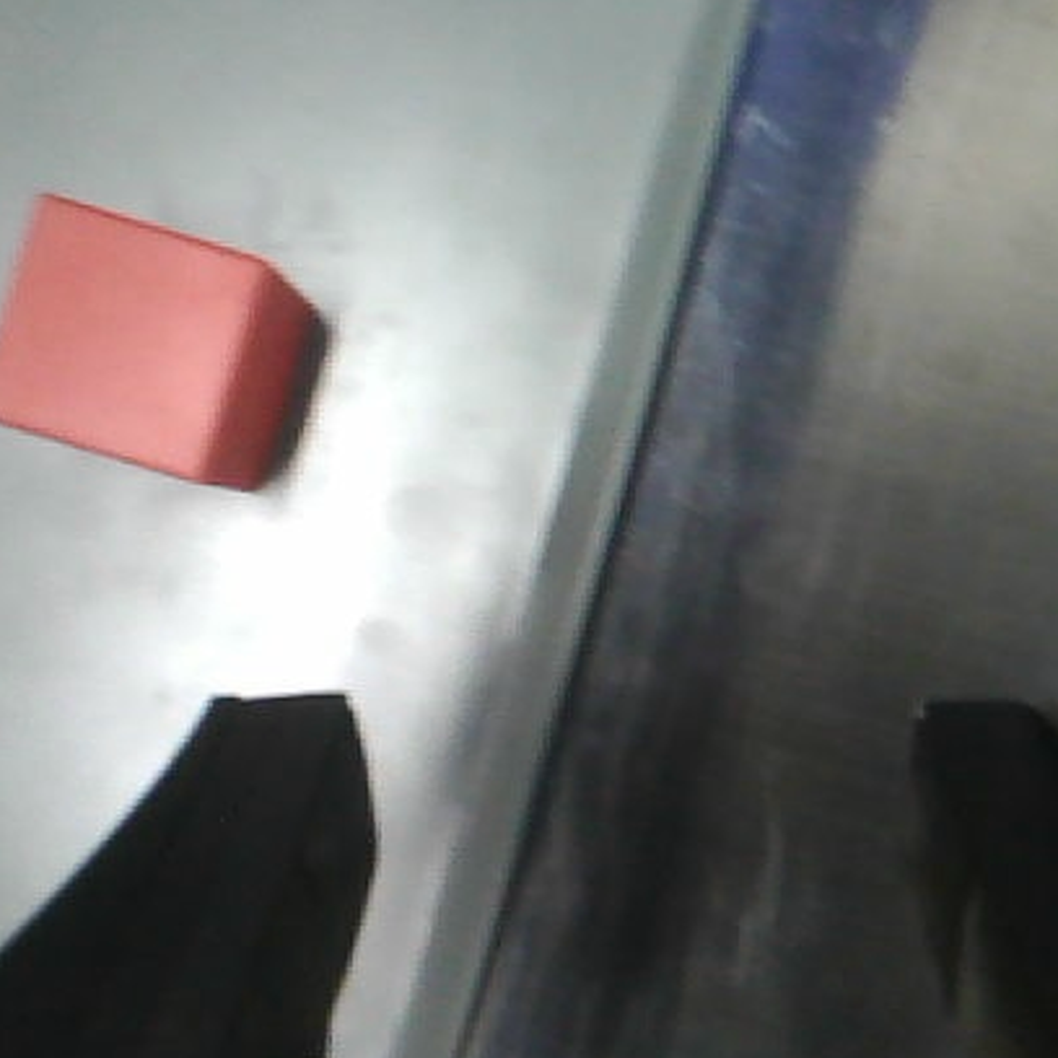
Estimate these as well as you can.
### For a two-finger grasp, how wide is the small matte red cube in inches? Just the number.
1.4

### Which is the more faraway one, the small matte red cube or the flat grey metal tray?
flat grey metal tray

### What is the Euclidean distance between the small matte red cube and the flat grey metal tray in inches? Just the number.
2.8

